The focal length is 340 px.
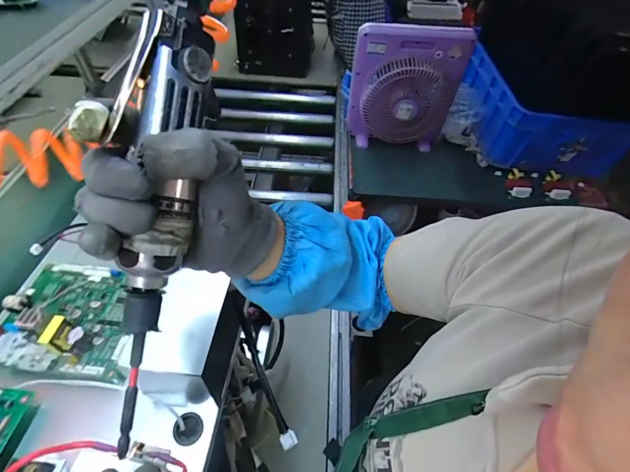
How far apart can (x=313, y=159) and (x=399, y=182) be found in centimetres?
61.7

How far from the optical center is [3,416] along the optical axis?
323 millimetres

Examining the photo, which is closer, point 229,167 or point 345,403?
point 229,167

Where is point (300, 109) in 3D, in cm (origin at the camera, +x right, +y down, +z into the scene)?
(-6.2, -53.0, 143.8)

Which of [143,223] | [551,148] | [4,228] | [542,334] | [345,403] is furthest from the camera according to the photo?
[551,148]

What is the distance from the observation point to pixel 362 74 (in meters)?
0.977

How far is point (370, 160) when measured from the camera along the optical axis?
3.656 ft

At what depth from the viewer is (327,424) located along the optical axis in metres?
0.660

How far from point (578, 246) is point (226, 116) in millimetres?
1261

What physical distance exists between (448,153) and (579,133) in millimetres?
349

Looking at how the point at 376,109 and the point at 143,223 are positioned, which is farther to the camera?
the point at 376,109

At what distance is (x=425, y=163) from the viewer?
1.110 meters

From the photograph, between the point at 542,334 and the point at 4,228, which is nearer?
the point at 542,334

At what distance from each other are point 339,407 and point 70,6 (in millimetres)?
1108

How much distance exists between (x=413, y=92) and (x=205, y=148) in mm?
925

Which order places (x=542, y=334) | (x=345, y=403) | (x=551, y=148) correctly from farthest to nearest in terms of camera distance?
(x=551, y=148)
(x=345, y=403)
(x=542, y=334)

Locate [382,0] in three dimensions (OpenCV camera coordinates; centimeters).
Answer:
(25.4, -88.7, 129.6)

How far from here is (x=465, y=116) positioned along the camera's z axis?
46.24 inches

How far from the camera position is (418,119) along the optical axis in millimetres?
1039

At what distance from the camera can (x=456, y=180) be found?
1074 mm

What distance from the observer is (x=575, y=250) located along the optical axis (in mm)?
213

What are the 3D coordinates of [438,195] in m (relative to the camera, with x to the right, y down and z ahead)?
(0.361, -0.120, 1.011)

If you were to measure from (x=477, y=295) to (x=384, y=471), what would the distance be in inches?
5.63
